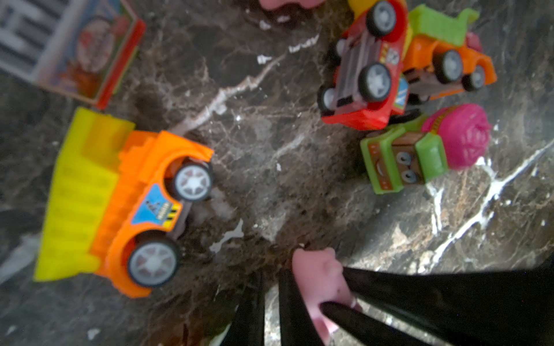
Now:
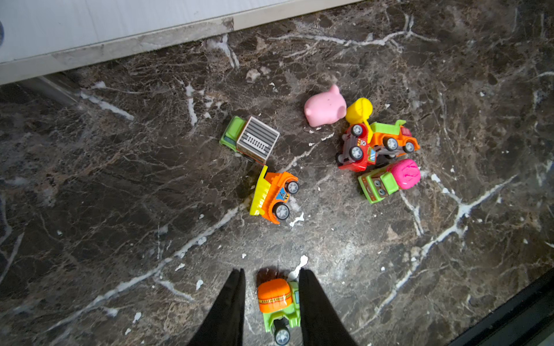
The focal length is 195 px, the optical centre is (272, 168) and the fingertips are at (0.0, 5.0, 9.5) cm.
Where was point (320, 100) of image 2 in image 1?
out of view
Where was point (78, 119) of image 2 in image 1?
out of view
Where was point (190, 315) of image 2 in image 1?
out of view
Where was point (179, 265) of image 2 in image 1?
out of view
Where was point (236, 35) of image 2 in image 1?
out of view
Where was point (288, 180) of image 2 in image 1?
[177, 159]
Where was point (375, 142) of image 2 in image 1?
[412, 62]
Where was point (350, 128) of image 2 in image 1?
[362, 17]
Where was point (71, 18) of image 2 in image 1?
out of view
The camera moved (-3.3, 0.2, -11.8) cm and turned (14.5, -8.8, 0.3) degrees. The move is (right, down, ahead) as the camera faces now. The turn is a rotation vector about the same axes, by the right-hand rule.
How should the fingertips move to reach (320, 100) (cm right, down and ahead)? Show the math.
Match in image 1: out of view, so can't triangulate
Depth by eye ≈ 19.3 cm
Right of the camera ≈ 4.8 cm
Down from the camera ≈ -6.3 cm
From the fingertips = (right, down, depth) − fingertips = (4.8, -6.3, 19.3) − (0.0, 5.0, 9.5) = (4.8, -11.3, 9.8) cm
Is that point where the fingertips would close? no
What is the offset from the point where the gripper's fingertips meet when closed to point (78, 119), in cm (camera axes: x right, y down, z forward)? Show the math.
Match in image 1: out of view, so can't triangulate
Depth by eye ≈ 17.5 cm
Right of the camera ≈ -17.5 cm
Down from the camera ≈ -4.1 cm
From the fingertips = (right, down, depth) − fingertips = (-17.5, -4.1, 17.5) − (0.0, 5.0, 9.5) = (-17.5, -9.1, 8.0) cm
Is that point where the fingertips would close? no
